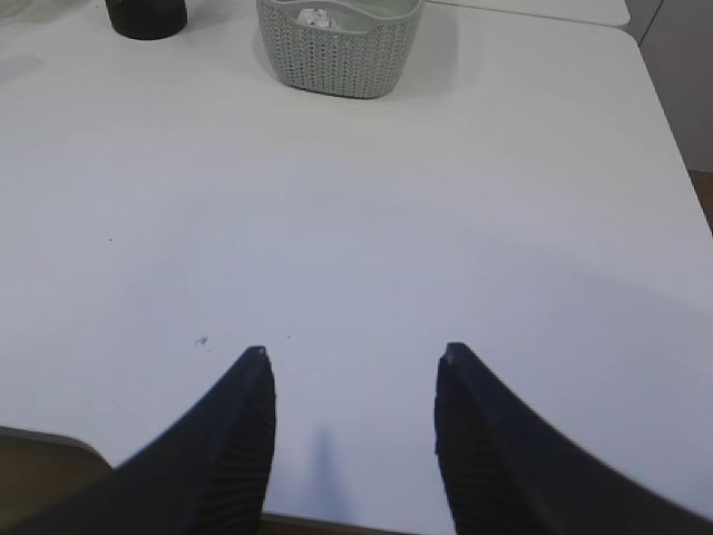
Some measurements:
Input: In a straight line, how far is the basket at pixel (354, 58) from the fingertips in inches? A rough figure will do. Don't use digits.
Output: seventeen inches
